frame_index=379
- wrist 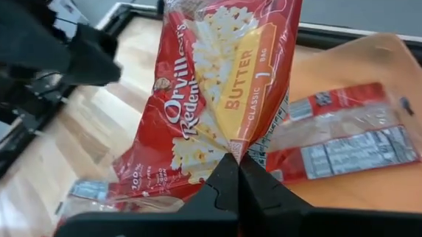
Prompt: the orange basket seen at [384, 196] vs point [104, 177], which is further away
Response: Point [104, 177].

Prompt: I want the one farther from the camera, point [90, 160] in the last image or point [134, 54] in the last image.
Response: Point [134, 54] in the last image.

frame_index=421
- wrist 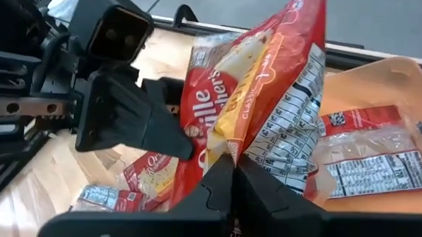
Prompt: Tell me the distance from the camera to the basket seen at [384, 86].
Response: Approximately 0.280 metres.

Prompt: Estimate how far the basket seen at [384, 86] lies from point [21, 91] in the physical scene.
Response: Approximately 0.349 metres.

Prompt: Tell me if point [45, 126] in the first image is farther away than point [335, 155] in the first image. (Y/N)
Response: Y.

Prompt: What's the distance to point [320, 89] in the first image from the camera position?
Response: Approximately 0.295 metres.

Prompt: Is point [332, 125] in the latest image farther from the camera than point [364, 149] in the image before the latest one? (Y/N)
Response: Y.

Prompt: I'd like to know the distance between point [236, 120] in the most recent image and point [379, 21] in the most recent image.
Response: Approximately 1.841 metres.

